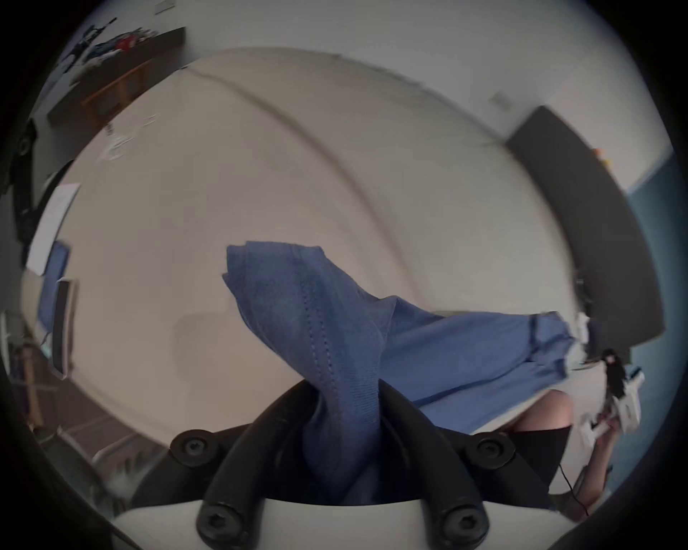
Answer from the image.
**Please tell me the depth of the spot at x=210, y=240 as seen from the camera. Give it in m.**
0.207 metres

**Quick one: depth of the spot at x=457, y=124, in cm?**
62.5 centimetres

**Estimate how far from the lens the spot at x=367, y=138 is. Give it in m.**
0.358 metres

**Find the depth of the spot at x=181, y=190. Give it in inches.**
8.5 inches

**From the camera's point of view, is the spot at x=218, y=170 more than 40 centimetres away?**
no

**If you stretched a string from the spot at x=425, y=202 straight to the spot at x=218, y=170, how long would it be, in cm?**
34.2 centimetres

